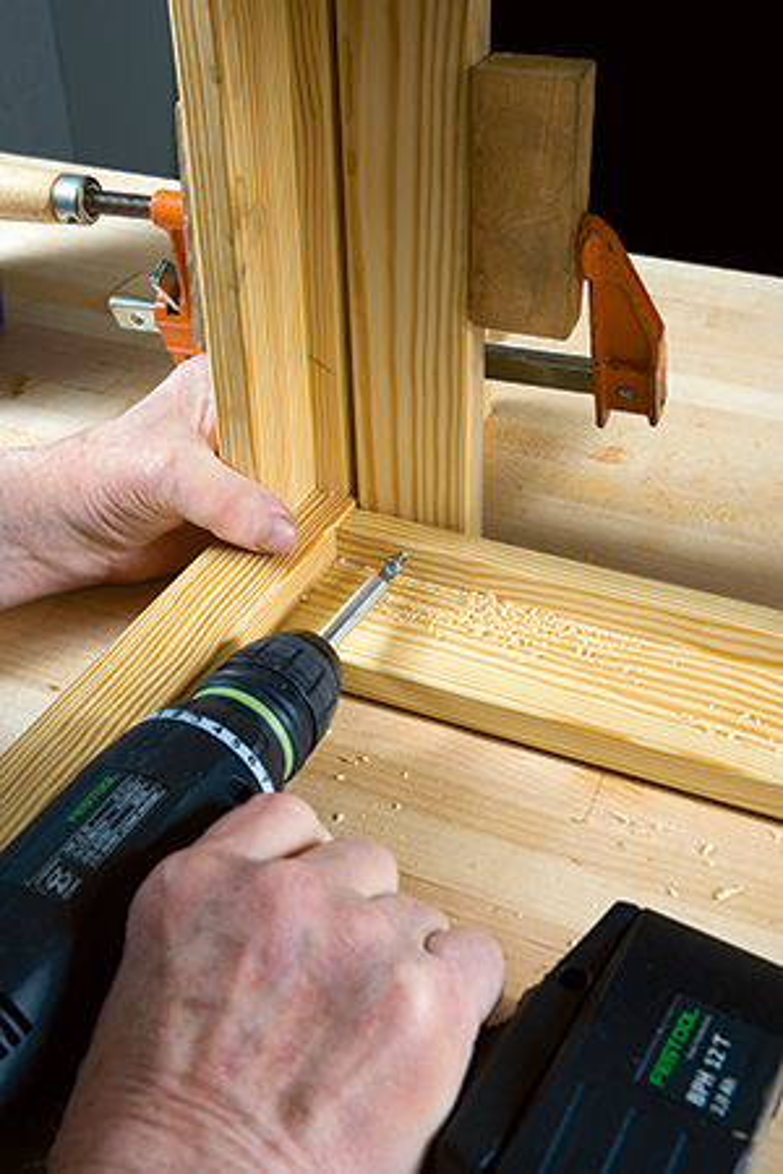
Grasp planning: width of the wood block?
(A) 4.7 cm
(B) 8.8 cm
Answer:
A
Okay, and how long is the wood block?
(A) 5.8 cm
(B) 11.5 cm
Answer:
B
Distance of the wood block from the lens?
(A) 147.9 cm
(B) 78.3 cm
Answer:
B
